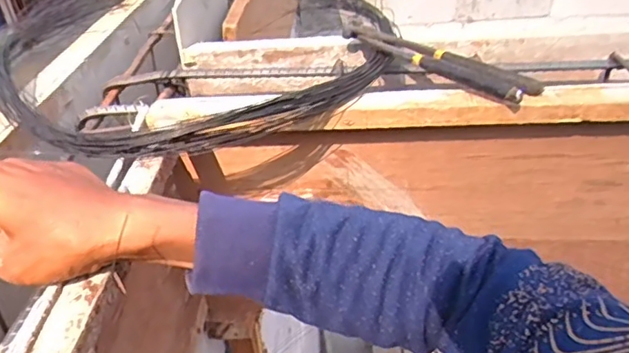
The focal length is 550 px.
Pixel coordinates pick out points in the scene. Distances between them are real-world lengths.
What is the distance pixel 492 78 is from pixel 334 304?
26.3cm

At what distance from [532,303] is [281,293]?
5.79 inches

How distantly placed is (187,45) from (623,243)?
1.780ft

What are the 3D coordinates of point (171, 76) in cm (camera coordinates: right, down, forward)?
(-15.6, -10.9, 59.8)

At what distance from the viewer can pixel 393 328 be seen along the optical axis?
0.34 meters

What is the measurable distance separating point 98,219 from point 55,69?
0.32 meters

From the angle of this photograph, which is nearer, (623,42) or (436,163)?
(436,163)

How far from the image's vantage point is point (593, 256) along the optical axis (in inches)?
24.86

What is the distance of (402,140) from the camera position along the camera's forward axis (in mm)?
533

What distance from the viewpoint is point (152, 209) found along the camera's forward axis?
0.33 meters

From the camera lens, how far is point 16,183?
33.0 cm

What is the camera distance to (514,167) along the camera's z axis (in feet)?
1.82

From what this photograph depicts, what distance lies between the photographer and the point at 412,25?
193.7 cm

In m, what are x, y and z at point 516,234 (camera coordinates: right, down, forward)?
(0.221, 0.063, 0.603)

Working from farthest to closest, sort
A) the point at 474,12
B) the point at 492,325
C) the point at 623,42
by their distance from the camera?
the point at 474,12 > the point at 623,42 > the point at 492,325

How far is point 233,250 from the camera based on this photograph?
0.34 m

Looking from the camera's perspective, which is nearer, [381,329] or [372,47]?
[381,329]

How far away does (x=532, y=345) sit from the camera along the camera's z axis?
0.29 meters

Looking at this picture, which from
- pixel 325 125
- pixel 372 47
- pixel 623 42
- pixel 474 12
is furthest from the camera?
pixel 474 12

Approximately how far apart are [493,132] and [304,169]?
19.0 centimetres

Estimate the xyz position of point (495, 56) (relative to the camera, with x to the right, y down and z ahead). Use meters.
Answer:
(0.201, -0.133, 0.610)

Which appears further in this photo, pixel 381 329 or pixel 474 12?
pixel 474 12

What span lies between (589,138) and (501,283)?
0.29 m
